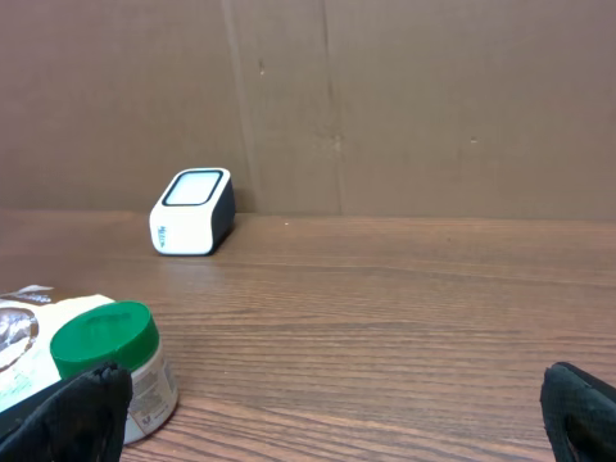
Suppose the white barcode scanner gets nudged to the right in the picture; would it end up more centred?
Yes
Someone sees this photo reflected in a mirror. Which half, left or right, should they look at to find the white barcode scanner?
Right
